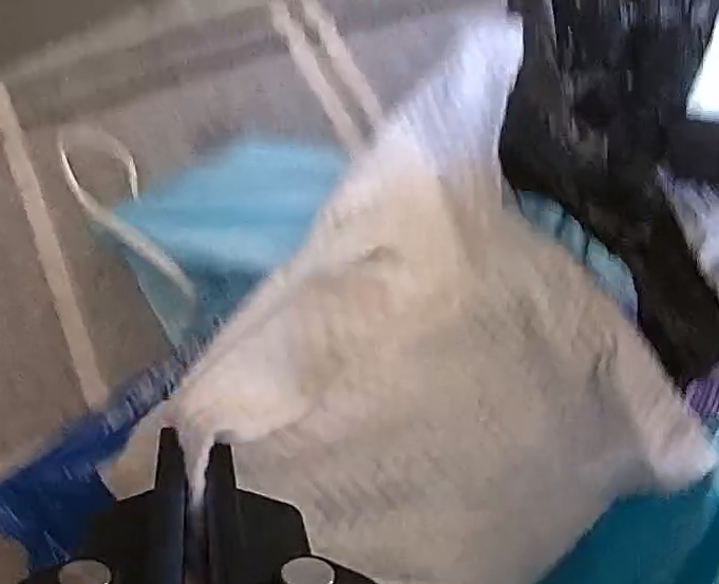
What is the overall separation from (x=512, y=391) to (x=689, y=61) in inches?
3.81

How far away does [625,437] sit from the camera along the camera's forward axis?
0.145 metres

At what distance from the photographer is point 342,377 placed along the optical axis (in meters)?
0.141

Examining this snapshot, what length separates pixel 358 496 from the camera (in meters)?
0.141

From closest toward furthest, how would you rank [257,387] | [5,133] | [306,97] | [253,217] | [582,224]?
[257,387] → [582,224] → [253,217] → [5,133] → [306,97]

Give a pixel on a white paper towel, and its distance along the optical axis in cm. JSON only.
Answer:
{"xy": [419, 373], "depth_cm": 14.7}

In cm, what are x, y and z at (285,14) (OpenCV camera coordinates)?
(-2.5, -11.1, 24.4)

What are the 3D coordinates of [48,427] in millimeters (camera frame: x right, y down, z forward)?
(-90, 41, 172)

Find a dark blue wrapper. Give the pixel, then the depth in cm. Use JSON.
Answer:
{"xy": [71, 478], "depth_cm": 14.3}

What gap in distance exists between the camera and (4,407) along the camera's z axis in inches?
6.70

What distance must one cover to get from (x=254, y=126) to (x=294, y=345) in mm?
112

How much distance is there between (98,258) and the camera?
7.63 inches

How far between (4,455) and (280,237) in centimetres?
10.3

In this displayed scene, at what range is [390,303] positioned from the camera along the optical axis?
14.7 cm

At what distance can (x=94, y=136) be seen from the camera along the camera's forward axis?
206 millimetres

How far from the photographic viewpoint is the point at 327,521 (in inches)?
5.45

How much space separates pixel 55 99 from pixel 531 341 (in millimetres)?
178

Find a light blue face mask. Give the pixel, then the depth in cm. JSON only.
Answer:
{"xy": [229, 225], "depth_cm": 17.3}

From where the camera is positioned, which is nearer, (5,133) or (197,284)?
(197,284)
